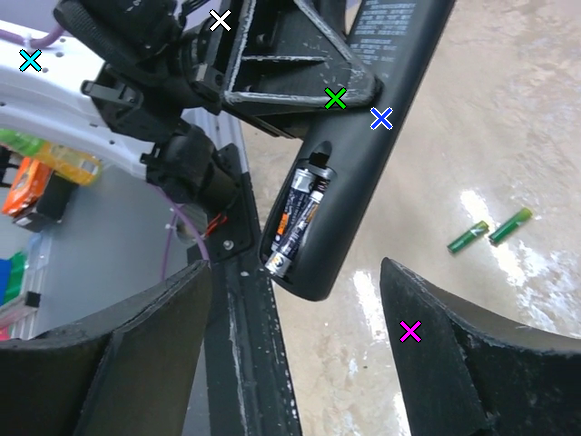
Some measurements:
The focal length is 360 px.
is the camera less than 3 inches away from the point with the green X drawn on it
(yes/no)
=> no
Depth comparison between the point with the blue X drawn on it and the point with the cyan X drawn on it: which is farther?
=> the point with the cyan X drawn on it
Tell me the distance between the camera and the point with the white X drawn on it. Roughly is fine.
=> 8 inches
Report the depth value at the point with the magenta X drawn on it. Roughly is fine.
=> 4 inches
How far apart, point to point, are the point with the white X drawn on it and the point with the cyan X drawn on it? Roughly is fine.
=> 8 inches
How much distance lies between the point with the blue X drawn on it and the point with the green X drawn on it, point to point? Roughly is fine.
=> 1 inch
